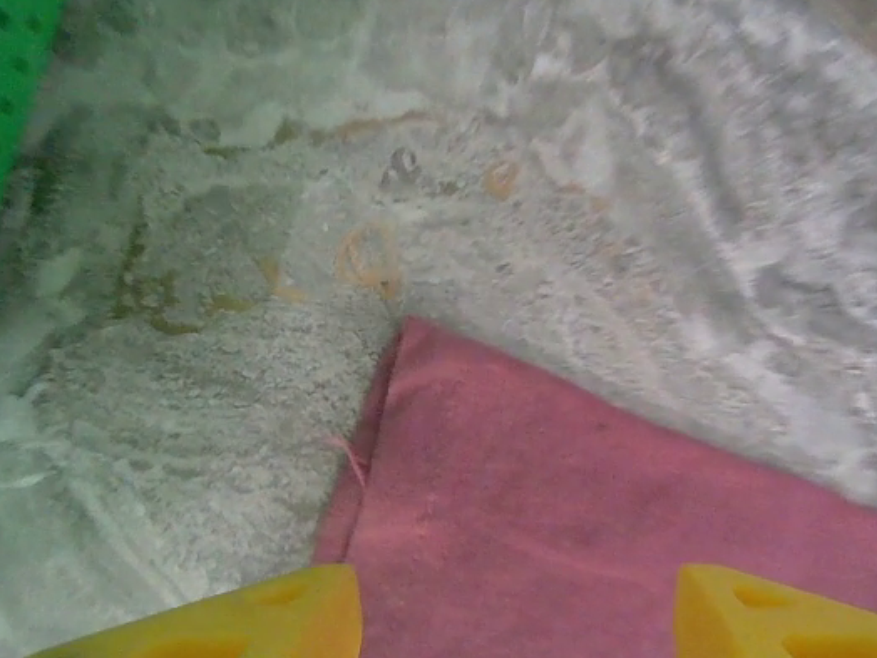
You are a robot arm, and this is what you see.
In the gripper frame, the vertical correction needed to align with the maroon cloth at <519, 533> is 3 cm down.
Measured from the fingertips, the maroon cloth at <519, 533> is 6 cm away.
